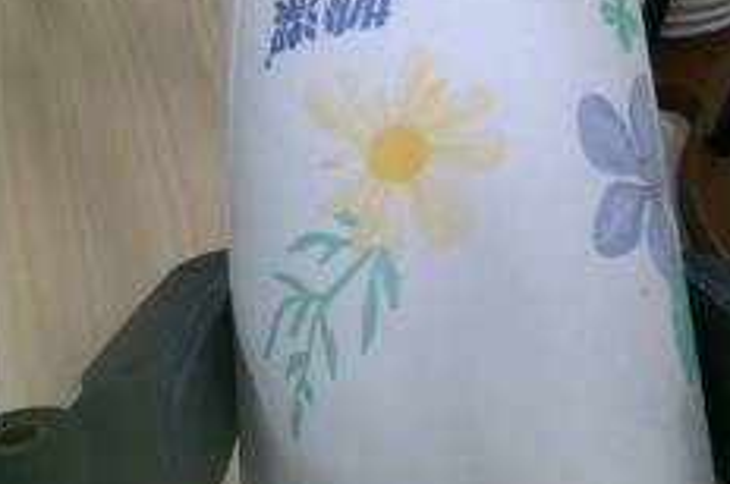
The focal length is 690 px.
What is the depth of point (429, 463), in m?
0.06
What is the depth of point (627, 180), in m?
0.06
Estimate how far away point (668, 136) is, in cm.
19.9
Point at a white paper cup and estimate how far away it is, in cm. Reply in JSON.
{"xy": [454, 268], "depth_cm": 5.7}
